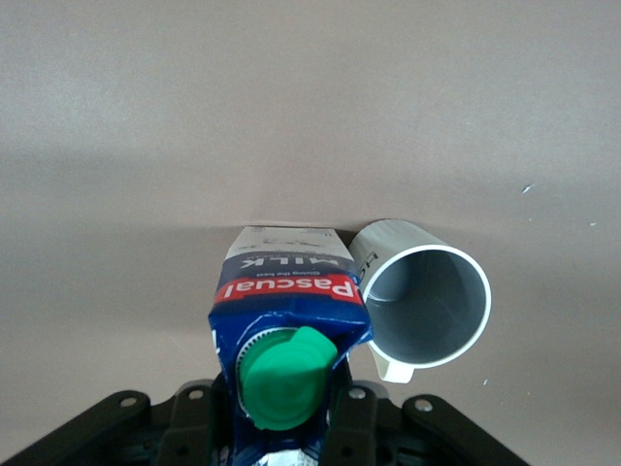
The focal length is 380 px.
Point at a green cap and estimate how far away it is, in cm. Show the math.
Location: (285, 378)
Edges: (287, 327), (287, 429)
Size in the image = 429 - 327 = 102 px
Real size ≈ 3.3 cm
Depth = focal length · real size / size in the image = 380 · 3.3 / 102 = 12.3 cm
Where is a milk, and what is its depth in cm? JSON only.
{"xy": [285, 309], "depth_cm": 13.2}
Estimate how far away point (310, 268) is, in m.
0.17
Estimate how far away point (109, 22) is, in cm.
27.0
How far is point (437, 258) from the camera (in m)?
0.29
